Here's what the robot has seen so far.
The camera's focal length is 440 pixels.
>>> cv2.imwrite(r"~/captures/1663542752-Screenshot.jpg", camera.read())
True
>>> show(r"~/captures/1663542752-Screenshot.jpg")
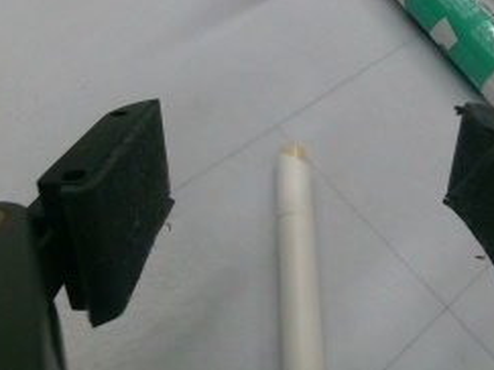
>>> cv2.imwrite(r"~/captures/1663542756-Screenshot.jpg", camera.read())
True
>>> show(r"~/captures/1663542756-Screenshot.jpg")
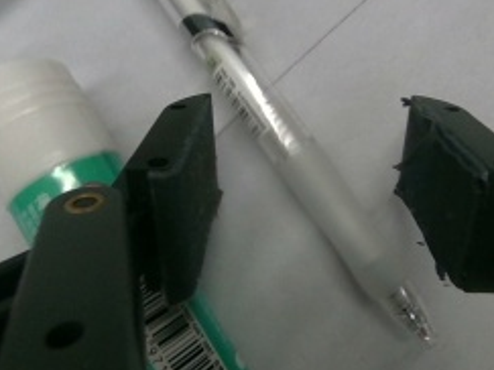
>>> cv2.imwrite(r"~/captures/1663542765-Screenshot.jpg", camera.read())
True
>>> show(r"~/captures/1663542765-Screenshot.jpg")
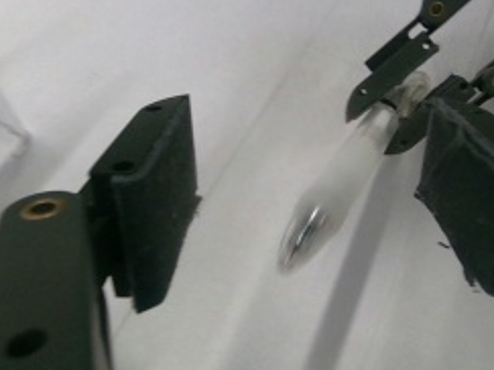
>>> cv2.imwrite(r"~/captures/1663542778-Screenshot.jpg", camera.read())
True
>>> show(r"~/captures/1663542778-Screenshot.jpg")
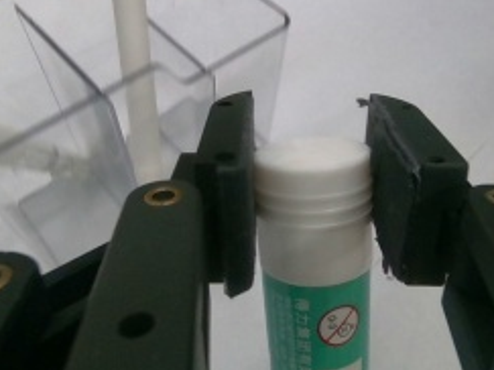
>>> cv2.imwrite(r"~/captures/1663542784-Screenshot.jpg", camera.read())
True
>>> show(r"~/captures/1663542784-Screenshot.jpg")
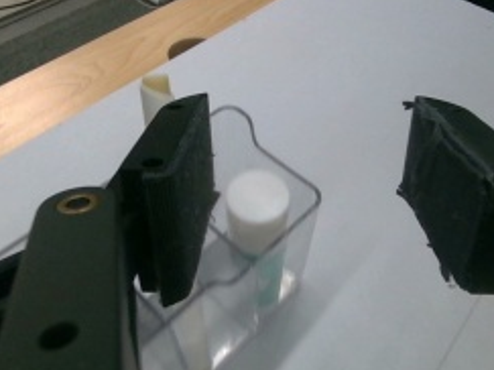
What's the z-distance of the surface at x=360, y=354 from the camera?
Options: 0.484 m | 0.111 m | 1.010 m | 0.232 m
0.232 m
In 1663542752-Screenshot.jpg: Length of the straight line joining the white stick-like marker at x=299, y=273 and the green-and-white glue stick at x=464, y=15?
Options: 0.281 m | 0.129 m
0.129 m
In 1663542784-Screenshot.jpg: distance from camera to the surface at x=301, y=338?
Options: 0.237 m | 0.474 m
0.237 m
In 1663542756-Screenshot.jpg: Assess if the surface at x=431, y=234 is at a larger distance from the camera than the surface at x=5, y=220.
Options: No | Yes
No
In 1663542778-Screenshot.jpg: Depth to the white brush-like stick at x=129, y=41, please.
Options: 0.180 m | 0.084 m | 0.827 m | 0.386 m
0.180 m
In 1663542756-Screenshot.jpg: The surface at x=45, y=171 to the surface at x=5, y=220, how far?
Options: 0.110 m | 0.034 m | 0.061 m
0.034 m
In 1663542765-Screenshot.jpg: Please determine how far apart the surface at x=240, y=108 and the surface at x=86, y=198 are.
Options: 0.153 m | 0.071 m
0.153 m
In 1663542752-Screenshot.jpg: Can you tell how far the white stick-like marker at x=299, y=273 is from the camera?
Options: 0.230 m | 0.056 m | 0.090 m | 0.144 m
0.144 m
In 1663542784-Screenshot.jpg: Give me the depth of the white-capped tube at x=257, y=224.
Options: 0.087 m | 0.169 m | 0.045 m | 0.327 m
0.169 m
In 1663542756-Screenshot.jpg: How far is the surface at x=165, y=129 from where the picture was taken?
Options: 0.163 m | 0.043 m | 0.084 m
0.084 m
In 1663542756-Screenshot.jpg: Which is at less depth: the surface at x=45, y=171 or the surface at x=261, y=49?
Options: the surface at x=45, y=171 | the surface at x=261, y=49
the surface at x=45, y=171
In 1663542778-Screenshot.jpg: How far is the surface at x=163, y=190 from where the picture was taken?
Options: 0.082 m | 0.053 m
0.082 m
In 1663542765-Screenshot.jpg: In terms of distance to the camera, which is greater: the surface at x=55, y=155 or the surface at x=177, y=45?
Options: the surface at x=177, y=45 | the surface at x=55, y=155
the surface at x=177, y=45
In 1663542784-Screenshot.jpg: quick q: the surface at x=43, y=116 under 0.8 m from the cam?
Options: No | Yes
Yes
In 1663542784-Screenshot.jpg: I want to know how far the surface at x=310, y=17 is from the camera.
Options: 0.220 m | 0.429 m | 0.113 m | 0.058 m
0.429 m
